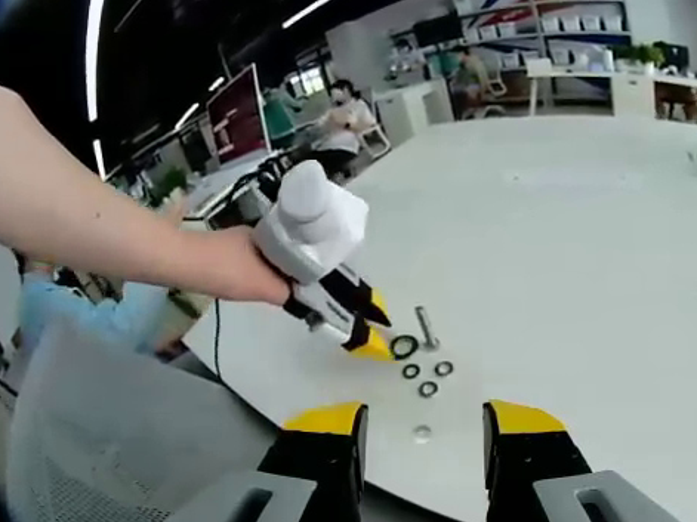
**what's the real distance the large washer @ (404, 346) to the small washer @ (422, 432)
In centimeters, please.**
11

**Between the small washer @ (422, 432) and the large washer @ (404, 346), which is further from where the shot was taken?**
large washer

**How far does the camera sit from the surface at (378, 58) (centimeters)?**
491

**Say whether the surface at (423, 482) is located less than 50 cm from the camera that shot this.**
yes

